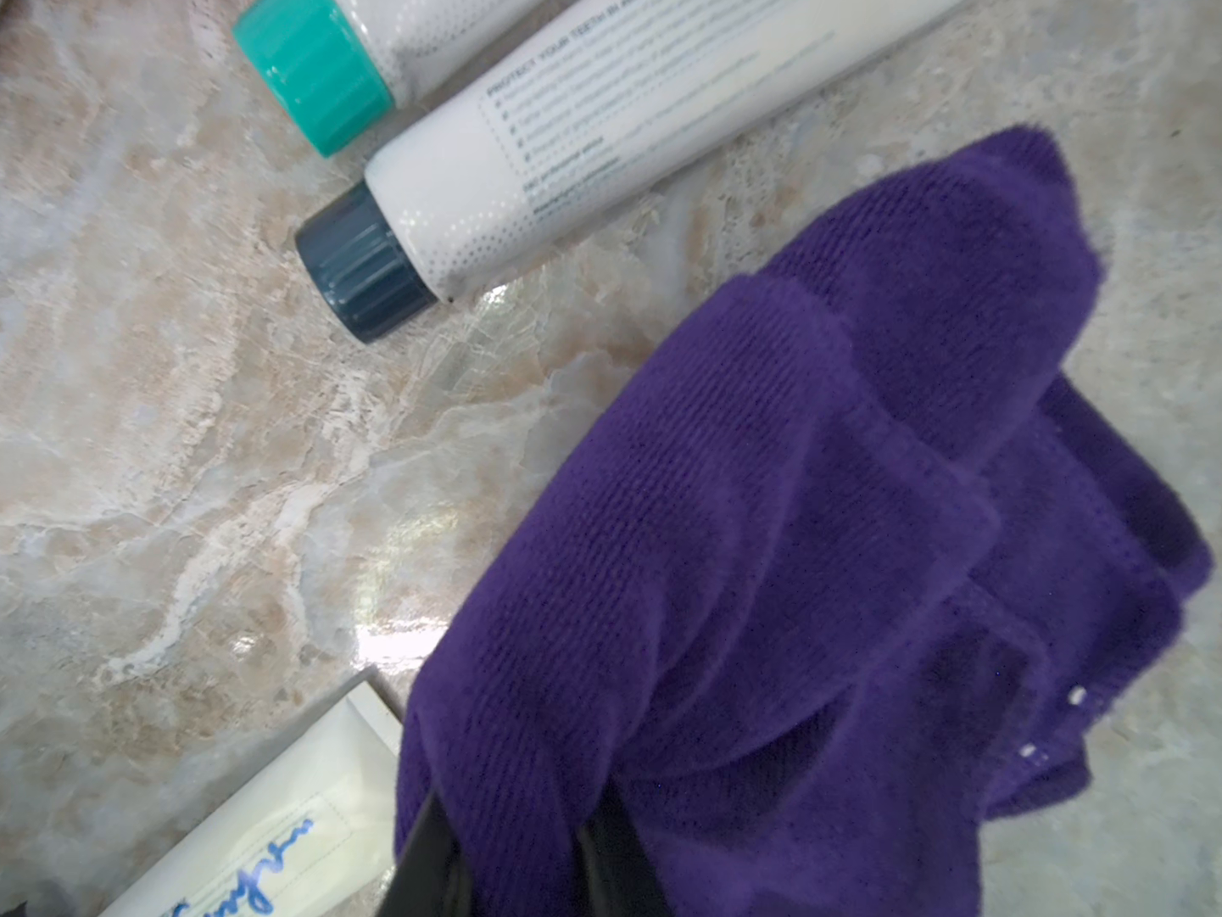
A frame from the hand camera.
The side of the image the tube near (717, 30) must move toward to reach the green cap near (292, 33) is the left.
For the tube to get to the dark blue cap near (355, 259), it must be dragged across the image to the left.
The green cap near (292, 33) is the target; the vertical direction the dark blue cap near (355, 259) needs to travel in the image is up.
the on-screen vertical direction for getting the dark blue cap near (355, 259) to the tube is up
